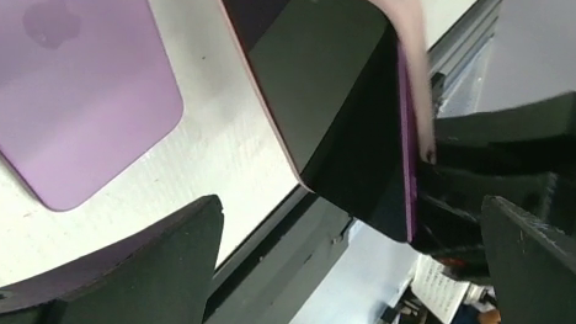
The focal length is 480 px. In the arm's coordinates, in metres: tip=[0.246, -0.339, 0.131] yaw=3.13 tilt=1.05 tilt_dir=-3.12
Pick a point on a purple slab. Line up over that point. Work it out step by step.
Purple slab: at (59, 31)
Spot straight below the gripper: (102, 85)
Error right in the image ≈ -0.004 m
Error up in the image ≈ 0.028 m
Image right, in the arm's axes = (cos(yaw), sin(yaw)) = (cos(3.13), sin(3.13)) = (-1.000, 0.012)
Image up, in the arm's axes = (-sin(yaw), cos(yaw)) = (-0.012, -1.000)
Move = error right · image right + error up · image up = -0.004 · (-1.000, 0.012) + 0.028 · (-0.012, -1.000) = (0.004, -0.028) m
Goal = tip + move = (0.246, -0.339) + (0.004, -0.028) = (0.250, -0.367) m
Distance to move = √(0.004² + (-0.028)²) = 0.028 m
Lined up before moving (within 0.02 m)? 0.028 ≥ 0.02, so no
